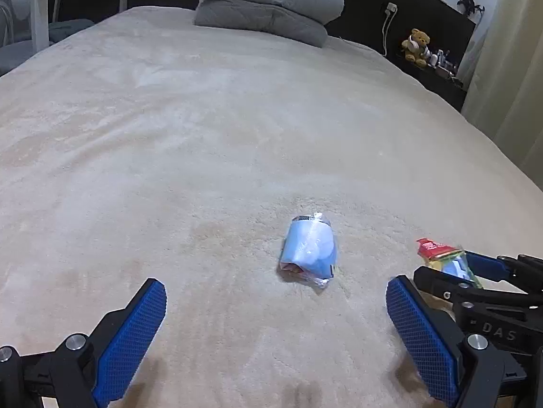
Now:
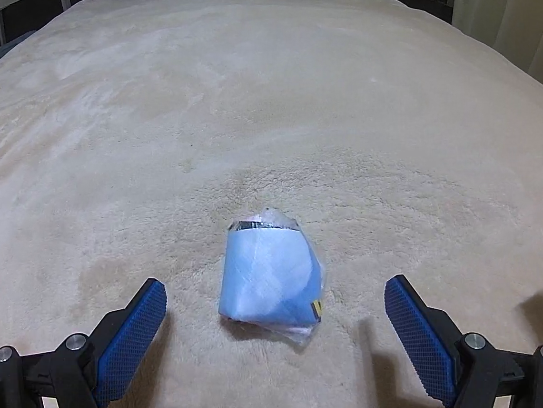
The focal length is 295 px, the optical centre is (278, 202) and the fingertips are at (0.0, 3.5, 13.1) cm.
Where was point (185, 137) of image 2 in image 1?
[258, 165]
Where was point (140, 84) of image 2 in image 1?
[220, 115]
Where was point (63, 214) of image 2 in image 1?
[175, 189]
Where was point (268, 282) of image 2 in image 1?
[314, 246]
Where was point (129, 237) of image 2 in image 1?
[228, 212]
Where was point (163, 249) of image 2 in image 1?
[249, 224]
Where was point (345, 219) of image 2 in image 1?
[350, 233]
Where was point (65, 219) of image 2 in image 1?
[177, 192]
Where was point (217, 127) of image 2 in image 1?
[278, 164]
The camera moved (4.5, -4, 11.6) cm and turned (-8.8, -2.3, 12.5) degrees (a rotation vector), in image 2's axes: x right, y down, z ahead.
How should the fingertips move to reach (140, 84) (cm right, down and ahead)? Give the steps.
In image 1: (220, 115)
Lens distortion: too large to triangulate
Estimated depth ≈ 25.9 cm
Right of the camera ≈ -14.0 cm
Down from the camera ≈ -12.1 cm
From the fingertips = (right, down, depth) - fingertips = (-14.0, -12.1, 25.9) - (0.0, 3.5, 13.1) = (-14.0, -15.6, 12.8) cm
Between the fingers? no
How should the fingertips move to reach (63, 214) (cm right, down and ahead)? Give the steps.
In image 1: (175, 189)
Lens distortion: too large to triangulate
Estimated depth ≈ 15.0 cm
Right of the camera ≈ -13.6 cm
Down from the camera ≈ 0.7 cm
From the fingertips = (right, down, depth) - fingertips = (-13.6, 0.7, 15.0) - (0.0, 3.5, 13.1) = (-13.6, -2.8, 1.9) cm
Between the fingers? no
